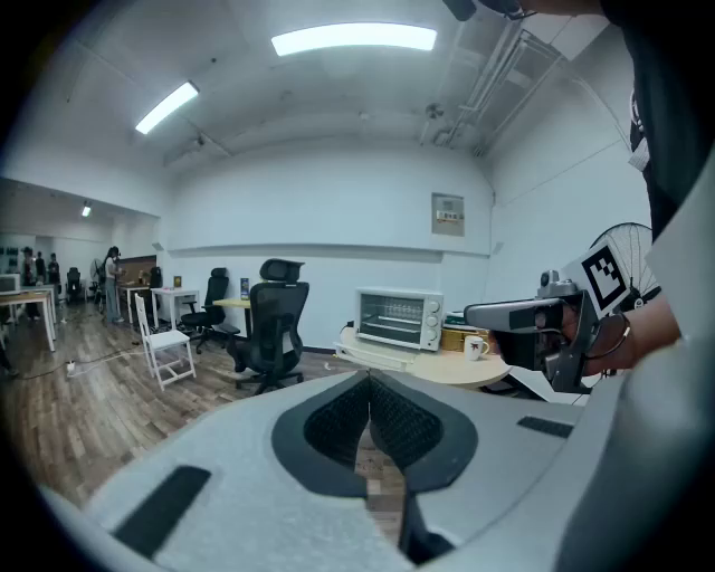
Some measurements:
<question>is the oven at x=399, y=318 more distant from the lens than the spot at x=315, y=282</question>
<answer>no</answer>
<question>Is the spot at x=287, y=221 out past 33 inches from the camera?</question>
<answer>yes</answer>
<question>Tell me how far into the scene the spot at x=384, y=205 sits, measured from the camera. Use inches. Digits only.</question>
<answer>78</answer>
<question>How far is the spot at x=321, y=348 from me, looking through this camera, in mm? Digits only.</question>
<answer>2220</answer>
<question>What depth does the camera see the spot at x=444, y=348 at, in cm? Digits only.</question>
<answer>73</answer>
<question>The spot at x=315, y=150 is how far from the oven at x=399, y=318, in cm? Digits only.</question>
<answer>246</answer>
